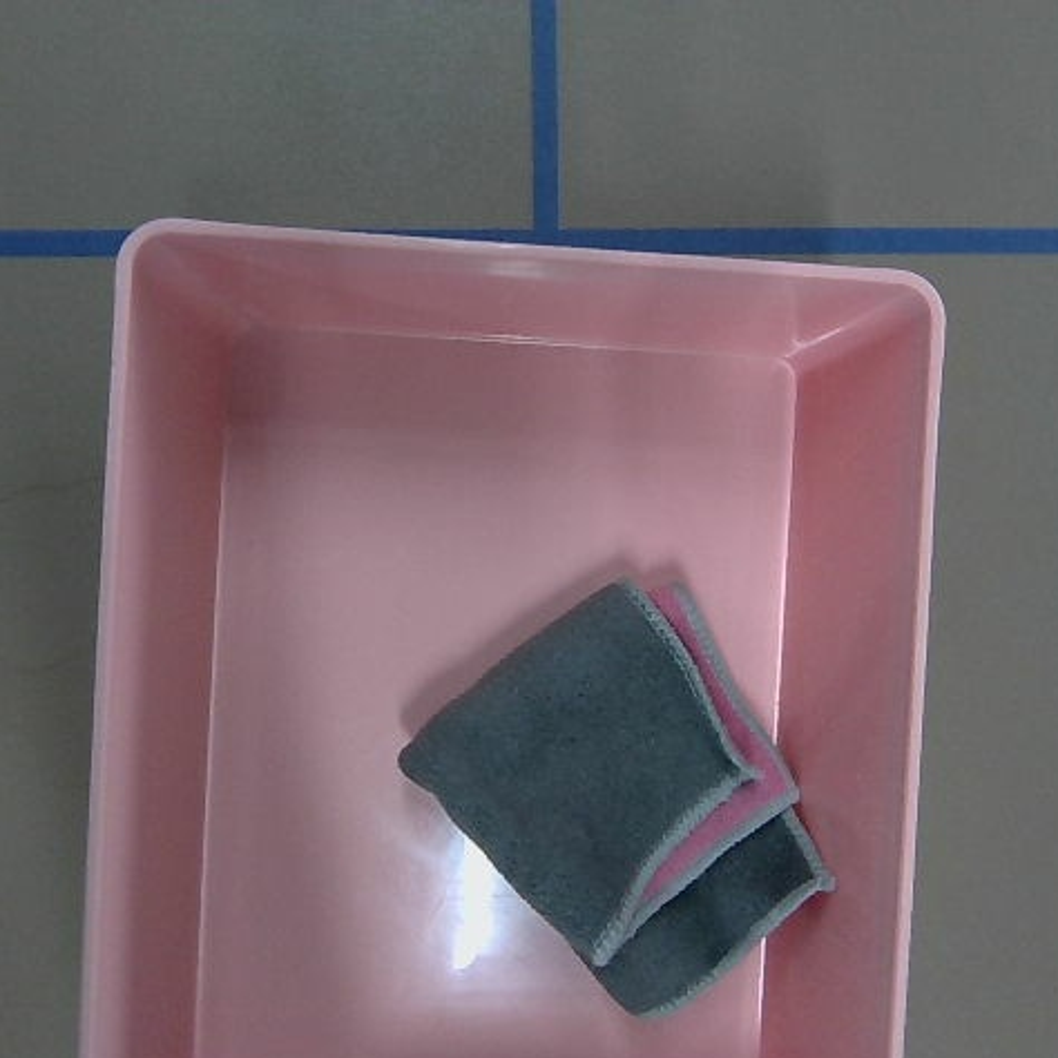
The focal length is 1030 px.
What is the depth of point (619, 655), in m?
0.38
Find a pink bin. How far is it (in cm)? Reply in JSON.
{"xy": [164, 672], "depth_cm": 34.8}
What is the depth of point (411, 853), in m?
0.41
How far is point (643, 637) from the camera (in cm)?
38.4
